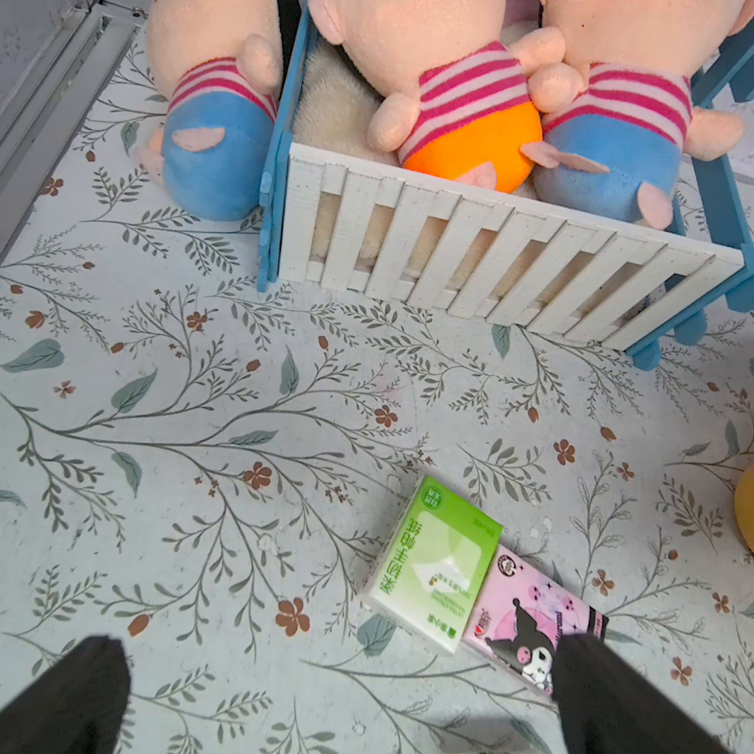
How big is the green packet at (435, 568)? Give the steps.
Physical size ≈ 7.2 cm
Opposite edges: (405, 627), (470, 503)
Apparent size = √((470 − 405)² + (627 − 503)²) = 140 px
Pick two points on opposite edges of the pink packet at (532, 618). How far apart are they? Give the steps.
Physical size ≈ 5.0 cm
Opposite edges: (504, 664), (556, 583)
Apparent size = √((556 − 504)² + (664 − 583)²) = 96 px
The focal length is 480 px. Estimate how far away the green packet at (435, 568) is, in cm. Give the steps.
Distance = focal length × physical size / apparent size = 480 × 7.2 / 140 = 24.7 cm
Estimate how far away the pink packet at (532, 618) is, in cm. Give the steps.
Distance = focal length × physical size / apparent size = 480 × 5.0 / 96 = 25.0 cm
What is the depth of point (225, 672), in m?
0.243
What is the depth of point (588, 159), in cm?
28.3
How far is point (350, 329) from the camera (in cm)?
32.8
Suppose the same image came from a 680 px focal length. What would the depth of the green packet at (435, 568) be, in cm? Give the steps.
Distance = focal length × physical size / apparent size = 680 × 7.2 / 140 = 35.0 cm
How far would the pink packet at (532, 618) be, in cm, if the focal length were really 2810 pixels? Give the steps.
Distance = focal length × physical size / apparent size = 2810 × 5.0 / 96 = 146.4 cm
